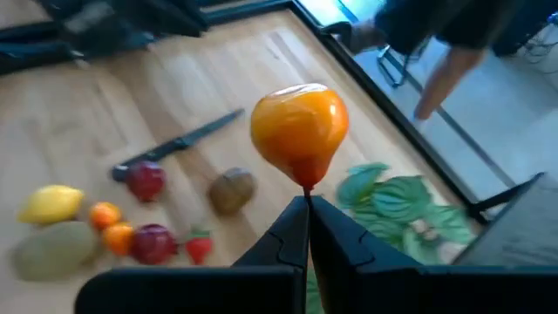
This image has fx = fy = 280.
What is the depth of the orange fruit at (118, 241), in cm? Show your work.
True size ≈ 3.6 cm
Opposite edges: (118, 223), (118, 255)
Size in pixels = 255 − 223 = 32 px
Distance from the camera = focal length × true size / size in pixels = 280 × 3.6 / 32 = 31.5 cm
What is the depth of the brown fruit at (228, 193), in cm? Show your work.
True size ≈ 6.2 cm
Opposite edges: (214, 207), (250, 173)
Size in pixels = √((250 − 214)² + (207 − 173)²) = 50 px
Distance from the camera = focal length × true size / size in pixels = 280 × 6.2 / 50 = 34.7 cm
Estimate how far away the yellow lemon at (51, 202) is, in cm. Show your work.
True size ≈ 4.0 cm
Opposite edges: (51, 186), (51, 222)
Size in pixels = 222 − 186 = 36 px
Distance from the camera = focal length × true size / size in pixels = 280 × 4.0 / 36 = 31.1 cm
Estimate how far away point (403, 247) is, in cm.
27.0
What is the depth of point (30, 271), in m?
0.27
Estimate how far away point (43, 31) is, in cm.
42.2
